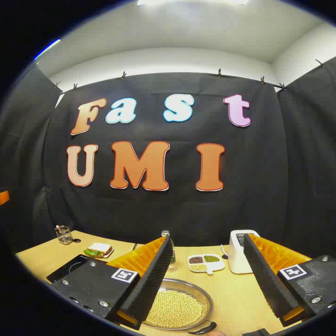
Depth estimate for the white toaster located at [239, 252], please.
Depth: 37.4 centimeters.
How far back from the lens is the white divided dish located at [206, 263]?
47.9 centimeters, roughly.
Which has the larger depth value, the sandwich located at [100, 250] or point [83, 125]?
Point [83, 125] is further away.
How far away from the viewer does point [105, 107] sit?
Roughly 91.6 centimeters.
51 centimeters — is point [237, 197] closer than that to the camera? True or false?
false
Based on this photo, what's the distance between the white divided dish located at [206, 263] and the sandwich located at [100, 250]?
The distance is about 48.7 centimeters.
